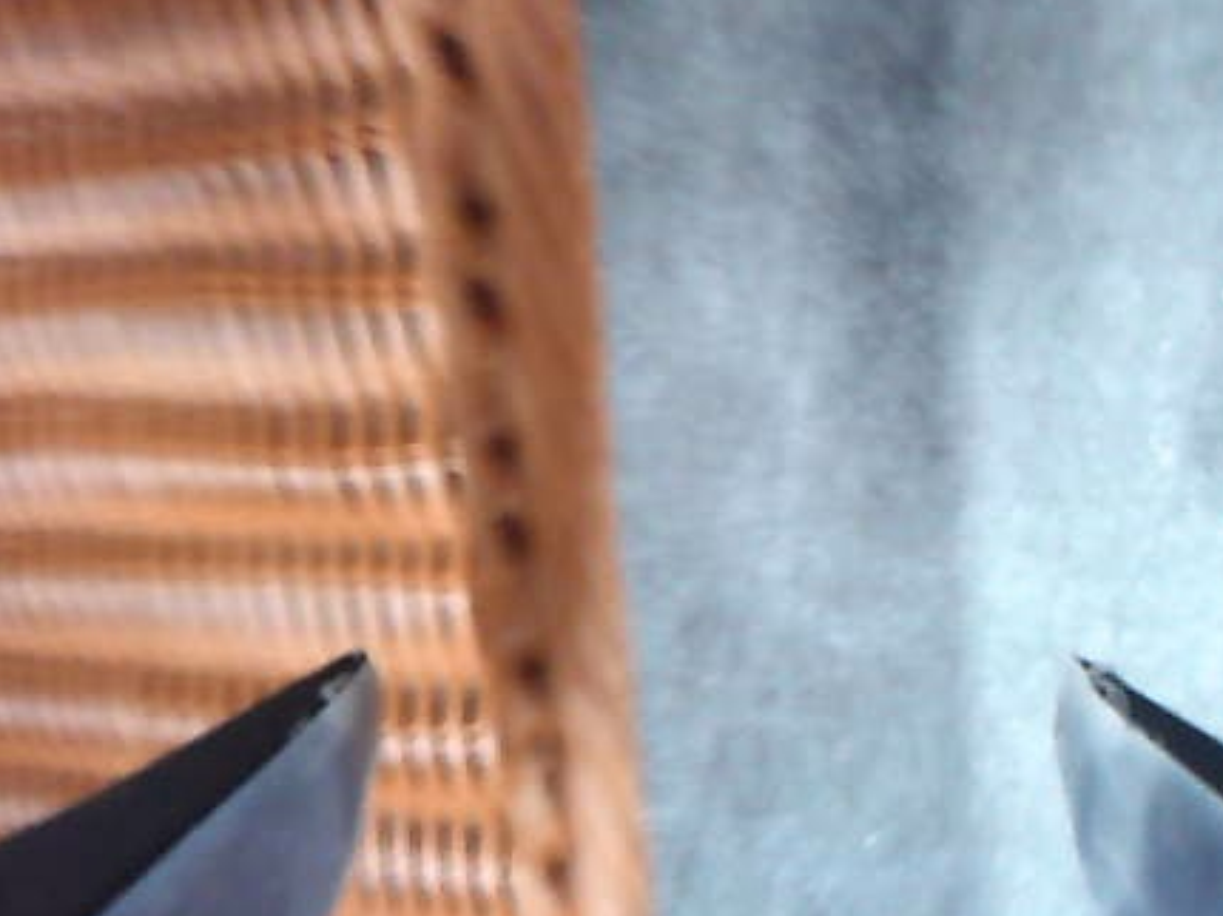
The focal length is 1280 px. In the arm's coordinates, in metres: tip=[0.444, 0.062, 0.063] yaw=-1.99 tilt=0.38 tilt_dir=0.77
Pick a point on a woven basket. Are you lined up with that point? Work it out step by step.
Woven basket: at (209, 345)
Going straight down, the gripper lands at: (846, 564)
Offset right in the image ≈ -0.090 m
Offset up in the image ≈ 0.025 m
Image right, in the arm's axes = (cos(yaw), sin(yaw)) = (cos(-1.99), sin(-1.99)) = (-0.407, -0.913)
Image up, in the arm's axes = (-sin(yaw), cos(yaw)) = (0.913, -0.407)
Move = offset right × image right + offset up × image up = -0.090 × (-0.407, -0.913) + 0.025 × (0.913, -0.407) = (0.059, 0.072) m
Target = tip + move = (0.444, 0.062) + (0.059, 0.072) = (0.503, 0.134) m
Length of the move = √(0.059² + 0.072²) = 0.093 m
Lined up (within 0.02 m)? 0.093 ≥ 0.02, so no
